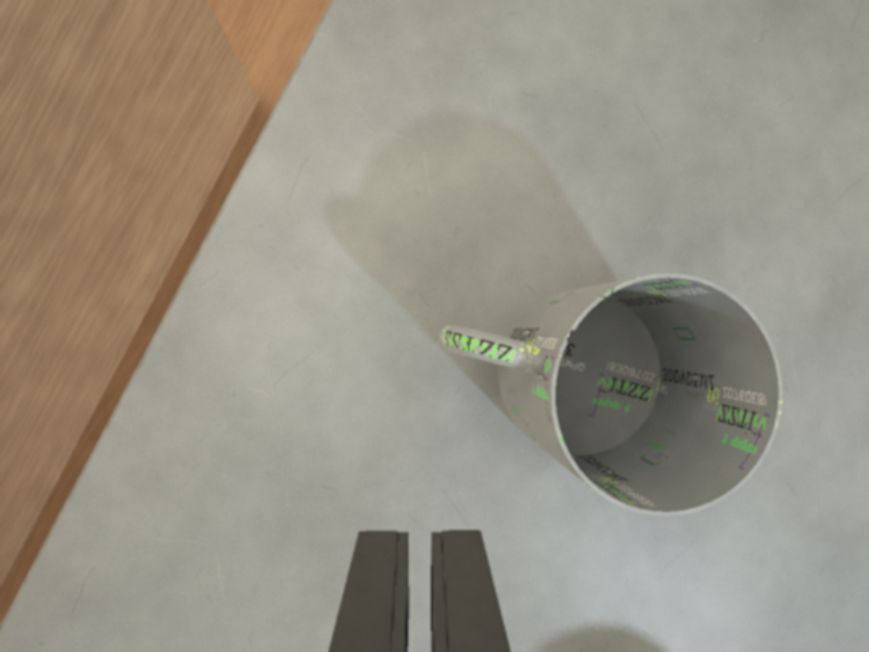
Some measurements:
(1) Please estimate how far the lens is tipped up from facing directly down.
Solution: about 6 deg
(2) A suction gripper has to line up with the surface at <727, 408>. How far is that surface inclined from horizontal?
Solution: about 90 deg
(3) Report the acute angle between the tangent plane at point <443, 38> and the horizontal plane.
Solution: about 0 deg
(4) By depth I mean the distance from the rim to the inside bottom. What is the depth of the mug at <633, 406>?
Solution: about 7.9 cm
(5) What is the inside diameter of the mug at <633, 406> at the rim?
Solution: about 7.8 cm
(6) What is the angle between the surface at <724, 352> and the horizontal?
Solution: about 90 deg
